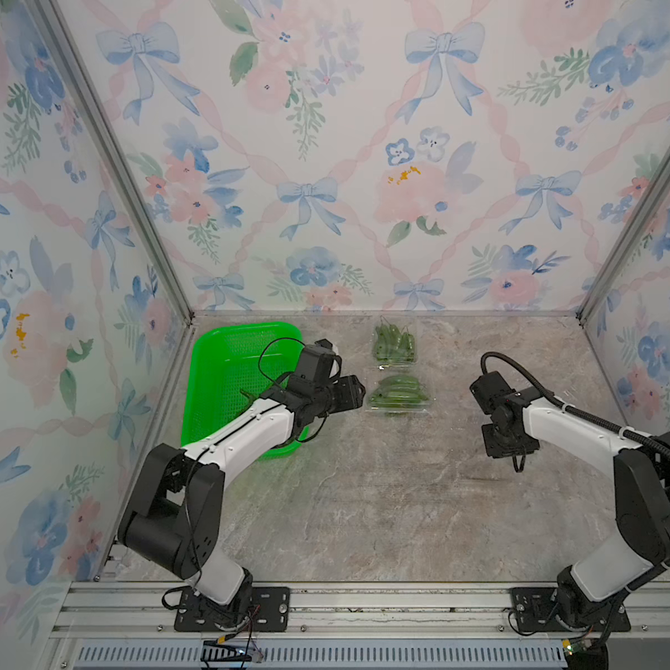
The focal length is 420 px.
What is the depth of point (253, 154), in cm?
91.3
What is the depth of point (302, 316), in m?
1.235
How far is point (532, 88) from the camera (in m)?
0.814
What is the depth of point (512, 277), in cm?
117.2
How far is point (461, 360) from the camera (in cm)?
112.8
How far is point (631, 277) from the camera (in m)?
1.069
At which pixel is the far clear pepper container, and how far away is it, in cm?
(395, 347), 111.2 cm
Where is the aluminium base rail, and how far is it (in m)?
(364, 618), 0.751 m
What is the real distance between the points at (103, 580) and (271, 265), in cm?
80.4
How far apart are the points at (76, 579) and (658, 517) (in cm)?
96.7
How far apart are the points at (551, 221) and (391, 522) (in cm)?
81.5
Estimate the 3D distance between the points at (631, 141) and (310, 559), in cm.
108.6
